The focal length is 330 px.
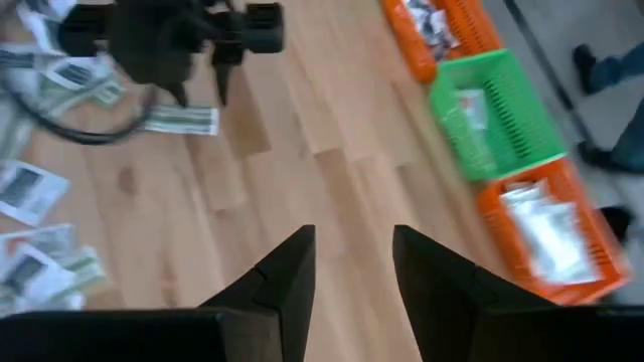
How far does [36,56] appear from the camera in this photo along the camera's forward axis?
0.341 m

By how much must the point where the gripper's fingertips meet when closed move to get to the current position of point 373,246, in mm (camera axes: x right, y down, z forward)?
(40, 55, 255)

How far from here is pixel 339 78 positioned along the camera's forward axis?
1.374 ft

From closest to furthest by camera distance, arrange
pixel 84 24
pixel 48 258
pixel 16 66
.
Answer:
pixel 84 24, pixel 48 258, pixel 16 66

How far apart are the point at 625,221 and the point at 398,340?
31.4cm

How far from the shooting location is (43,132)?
0.328 metres

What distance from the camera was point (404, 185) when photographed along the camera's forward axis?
39.4 centimetres

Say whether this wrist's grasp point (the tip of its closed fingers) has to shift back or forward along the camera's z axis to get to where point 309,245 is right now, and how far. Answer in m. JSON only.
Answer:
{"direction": "back", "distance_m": 0.021}

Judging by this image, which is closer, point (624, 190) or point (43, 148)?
point (43, 148)

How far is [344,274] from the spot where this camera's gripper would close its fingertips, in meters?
0.253

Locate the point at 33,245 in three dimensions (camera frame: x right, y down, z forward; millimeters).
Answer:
(-269, 59, 295)

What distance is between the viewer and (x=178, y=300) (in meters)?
0.310

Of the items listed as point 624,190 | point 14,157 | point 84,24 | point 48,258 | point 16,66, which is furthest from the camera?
point 624,190

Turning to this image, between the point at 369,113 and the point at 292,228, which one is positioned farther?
the point at 369,113

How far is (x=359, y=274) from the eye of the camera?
0.352m

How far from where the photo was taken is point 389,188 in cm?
38.9

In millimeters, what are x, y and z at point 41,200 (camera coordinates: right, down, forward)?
(-273, 19, 308)

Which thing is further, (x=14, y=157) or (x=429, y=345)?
(x=14, y=157)

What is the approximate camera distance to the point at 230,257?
0.330 metres

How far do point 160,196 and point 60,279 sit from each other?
0.109 metres

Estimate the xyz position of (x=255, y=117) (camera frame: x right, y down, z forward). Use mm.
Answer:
(-85, -75, 381)

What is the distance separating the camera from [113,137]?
0.334 meters

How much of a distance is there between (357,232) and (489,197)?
153mm

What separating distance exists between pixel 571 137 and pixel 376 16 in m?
1.588

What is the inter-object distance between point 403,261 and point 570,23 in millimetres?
2382

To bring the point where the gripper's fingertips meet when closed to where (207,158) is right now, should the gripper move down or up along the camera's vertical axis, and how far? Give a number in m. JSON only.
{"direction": "up", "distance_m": 0.043}
